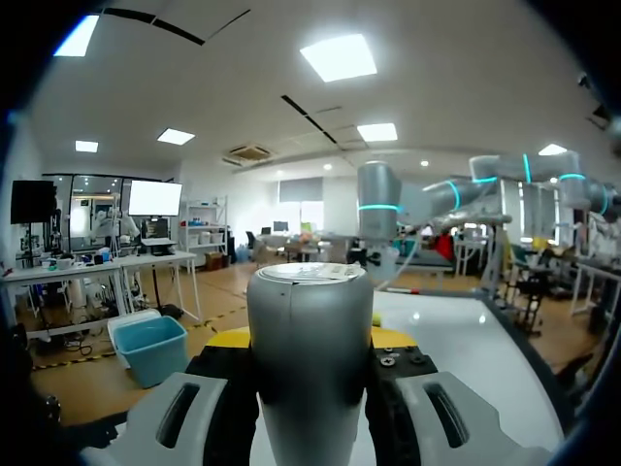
[request] Can you tell me whether point (385, 101) or point (153, 323) is closer to the camera?
[reply] Point (153, 323)
[request] What distance separates point (157, 273) from the camera?
[reply] 3.28 m
[request] i need the depth for point (161, 195)
[reply] 1.65 m
